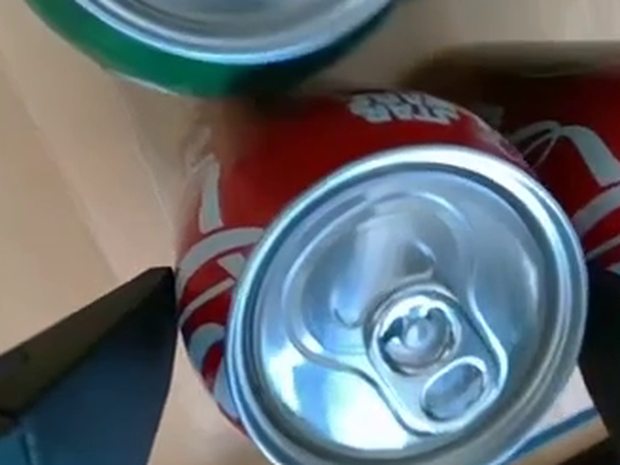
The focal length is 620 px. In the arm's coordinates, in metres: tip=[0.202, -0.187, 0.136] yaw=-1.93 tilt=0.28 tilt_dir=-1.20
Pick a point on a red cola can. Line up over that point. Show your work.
Red cola can: pixel (397, 312)
Spot straight below the gripper: (372, 306)
Offset right in the image ≈ -0.004 m
Offset up in the image ≈ 0.007 m
Image right, in the arm's axes = (cos(yaw), sin(yaw)) = (cos(-1.93), sin(-1.93)) = (-0.352, -0.936)
Image up, in the arm's axes = (-sin(yaw), cos(yaw)) = (0.936, -0.352)
Move = offset right · image right + offset up · image up = -0.004 · (-0.352, -0.936) + 0.007 · (0.936, -0.352) = (0.008, 0.001) m
Goal = tip + move = (0.202, -0.187) + (0.008, 0.001) = (0.210, -0.186) m
Length of the move = √(0.008² + 0.001²) = 0.008 m
Lined up already (within 0.02 m)? 0.008 < 0.02, so yes
